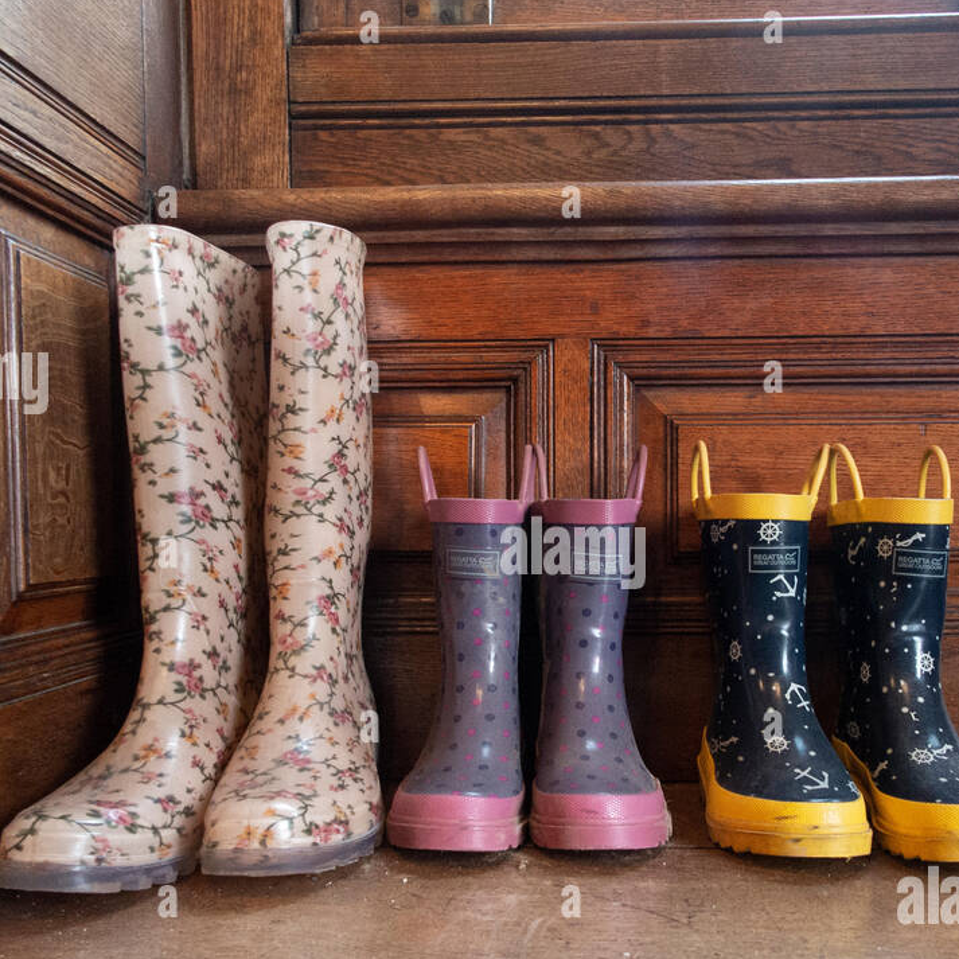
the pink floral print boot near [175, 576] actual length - 373mm
